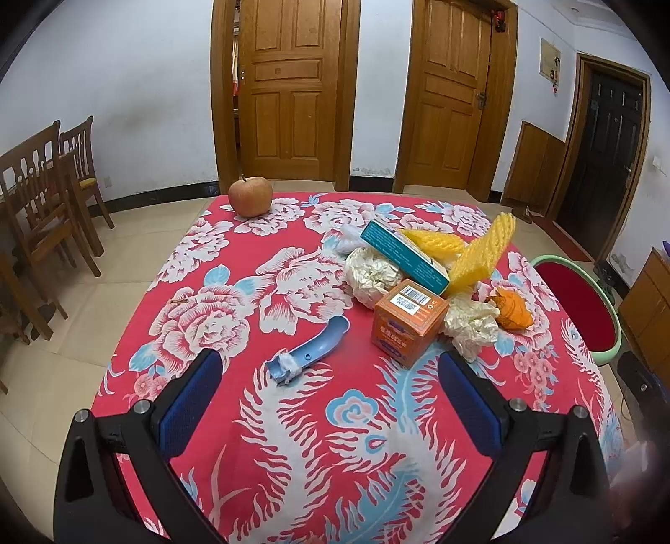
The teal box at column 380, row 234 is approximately 0.9in in width.
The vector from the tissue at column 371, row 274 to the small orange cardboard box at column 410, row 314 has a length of 2.3in.
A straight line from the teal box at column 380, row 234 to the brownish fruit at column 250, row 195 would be 9.1in long.
